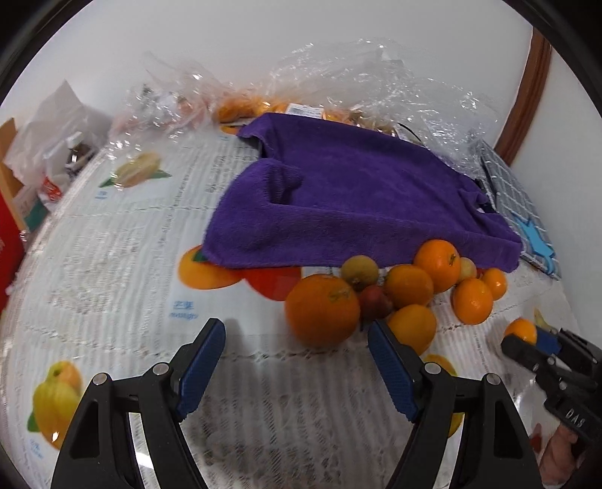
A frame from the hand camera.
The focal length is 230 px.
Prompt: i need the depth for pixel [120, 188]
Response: Roughly 17.9 cm

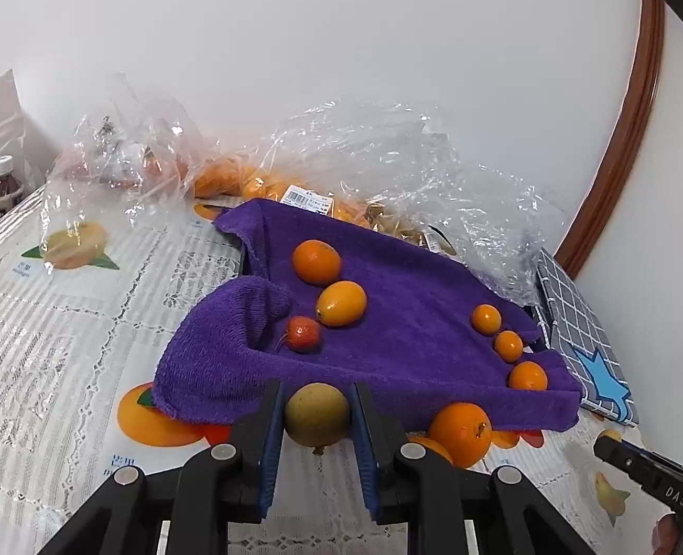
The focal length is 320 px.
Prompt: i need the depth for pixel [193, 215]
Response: Roughly 30.2 cm

